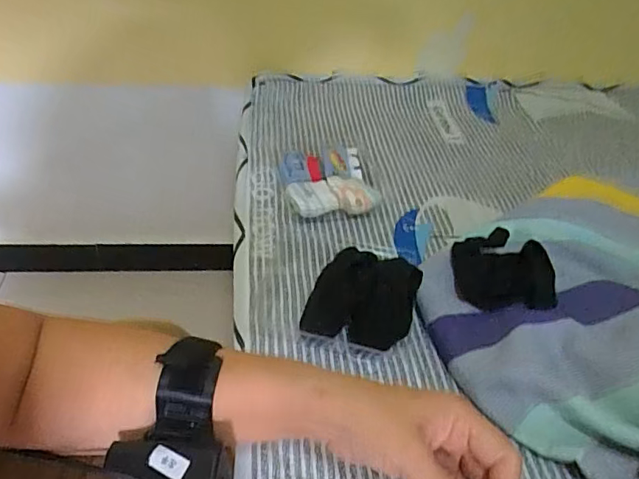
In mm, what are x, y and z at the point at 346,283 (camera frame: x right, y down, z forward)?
(26, 42, 463)

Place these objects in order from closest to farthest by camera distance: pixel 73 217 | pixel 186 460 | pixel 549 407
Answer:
1. pixel 186 460
2. pixel 549 407
3. pixel 73 217

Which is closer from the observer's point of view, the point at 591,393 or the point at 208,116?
the point at 591,393

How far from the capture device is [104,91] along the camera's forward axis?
2.626 feet

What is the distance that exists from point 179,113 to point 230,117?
0.090 metres

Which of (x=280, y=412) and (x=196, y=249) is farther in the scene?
(x=196, y=249)

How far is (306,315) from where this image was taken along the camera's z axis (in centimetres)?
45.4

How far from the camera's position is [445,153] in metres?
0.718

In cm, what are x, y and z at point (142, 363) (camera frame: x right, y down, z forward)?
(-11.2, 7.9, 30.4)

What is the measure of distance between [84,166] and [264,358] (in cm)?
76.5

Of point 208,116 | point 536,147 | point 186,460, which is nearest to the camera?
point 186,460

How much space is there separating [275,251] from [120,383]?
0.247 metres

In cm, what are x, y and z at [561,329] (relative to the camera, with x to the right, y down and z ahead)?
(22.0, 8.2, 44.4)

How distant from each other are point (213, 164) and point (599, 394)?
0.725m

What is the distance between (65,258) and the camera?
1.016 meters

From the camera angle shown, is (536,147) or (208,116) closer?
(536,147)

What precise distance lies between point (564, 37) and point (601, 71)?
0.492 feet

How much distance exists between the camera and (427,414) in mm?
276

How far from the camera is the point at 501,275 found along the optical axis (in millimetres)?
483

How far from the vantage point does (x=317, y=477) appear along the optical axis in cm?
35.4

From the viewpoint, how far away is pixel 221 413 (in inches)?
11.64

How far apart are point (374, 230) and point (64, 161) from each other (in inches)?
25.66

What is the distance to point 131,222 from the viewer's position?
0.999 metres
